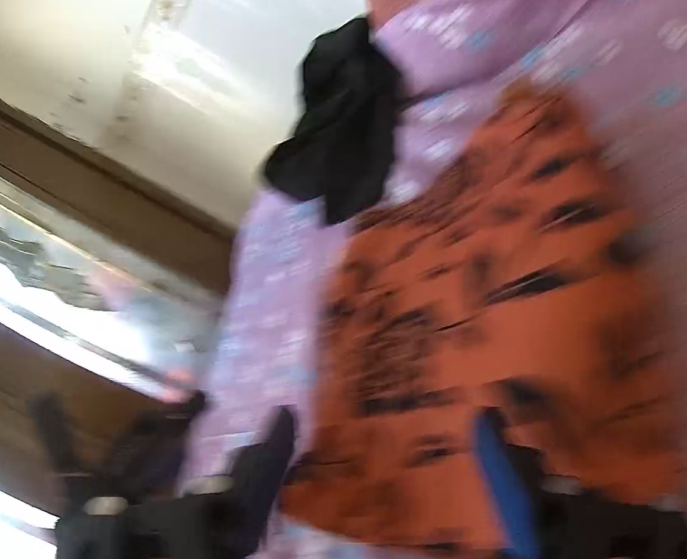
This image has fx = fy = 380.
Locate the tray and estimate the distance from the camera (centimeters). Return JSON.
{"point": null, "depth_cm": null}
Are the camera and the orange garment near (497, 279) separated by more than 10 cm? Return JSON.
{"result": true}
